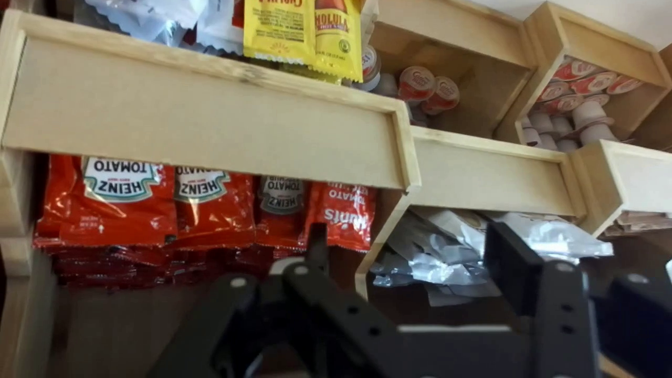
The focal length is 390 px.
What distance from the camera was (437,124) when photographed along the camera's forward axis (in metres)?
0.393

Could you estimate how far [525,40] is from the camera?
0.314m

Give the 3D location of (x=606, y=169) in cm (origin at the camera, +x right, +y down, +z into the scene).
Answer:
(18.0, -1.5, 25.9)

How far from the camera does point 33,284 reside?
156mm

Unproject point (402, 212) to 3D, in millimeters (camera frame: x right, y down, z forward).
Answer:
(32, 11, 195)

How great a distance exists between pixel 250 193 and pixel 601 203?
0.233m

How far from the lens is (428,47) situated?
13.14 inches

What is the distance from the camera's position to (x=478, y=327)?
0.324 feet

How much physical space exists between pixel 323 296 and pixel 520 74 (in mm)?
291

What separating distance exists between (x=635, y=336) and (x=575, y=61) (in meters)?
0.288

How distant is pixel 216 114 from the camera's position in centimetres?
15.4

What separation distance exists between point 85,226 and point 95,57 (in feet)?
0.200

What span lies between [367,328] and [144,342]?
0.204m

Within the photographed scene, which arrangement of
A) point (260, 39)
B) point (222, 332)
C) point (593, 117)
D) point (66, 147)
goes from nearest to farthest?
1. point (222, 332)
2. point (66, 147)
3. point (260, 39)
4. point (593, 117)

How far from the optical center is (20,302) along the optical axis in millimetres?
148

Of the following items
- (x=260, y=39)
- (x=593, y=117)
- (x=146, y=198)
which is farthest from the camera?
(x=593, y=117)

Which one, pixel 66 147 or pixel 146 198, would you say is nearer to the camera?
pixel 66 147

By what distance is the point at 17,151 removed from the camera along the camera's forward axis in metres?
0.126

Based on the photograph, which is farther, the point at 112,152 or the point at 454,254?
the point at 454,254

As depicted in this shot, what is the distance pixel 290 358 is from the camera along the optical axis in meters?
0.264

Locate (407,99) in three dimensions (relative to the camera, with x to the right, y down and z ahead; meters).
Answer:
(0.063, -0.084, 0.351)

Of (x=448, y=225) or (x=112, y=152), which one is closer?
(x=112, y=152)

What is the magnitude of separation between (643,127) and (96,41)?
0.462 meters
